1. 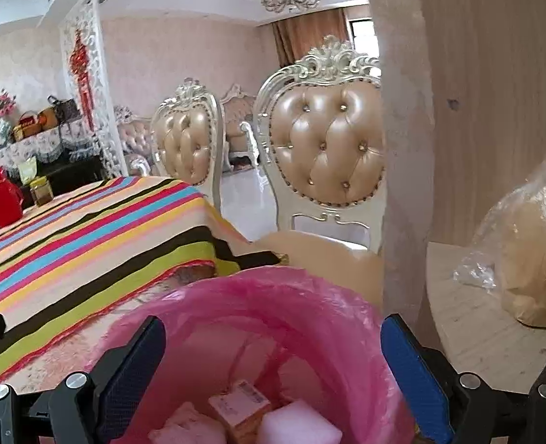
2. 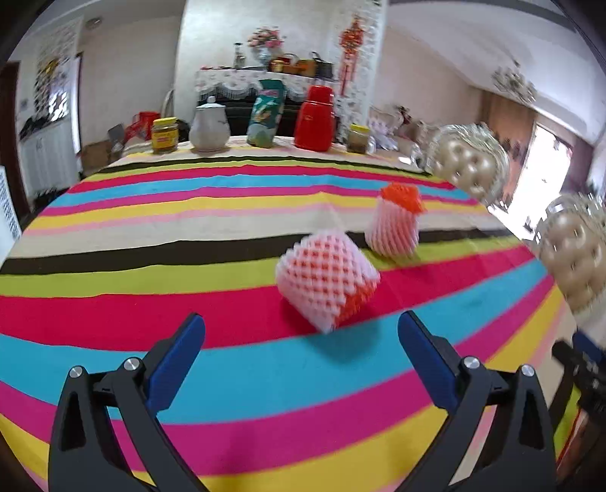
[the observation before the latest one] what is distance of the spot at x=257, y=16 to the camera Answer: 4396mm
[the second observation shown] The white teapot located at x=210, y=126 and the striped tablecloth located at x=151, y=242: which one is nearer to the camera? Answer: The striped tablecloth
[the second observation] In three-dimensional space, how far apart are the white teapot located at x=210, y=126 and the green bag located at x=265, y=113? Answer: 191mm
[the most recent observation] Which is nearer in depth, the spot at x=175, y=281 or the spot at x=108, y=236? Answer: The spot at x=175, y=281
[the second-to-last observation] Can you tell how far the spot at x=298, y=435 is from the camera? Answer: 224mm
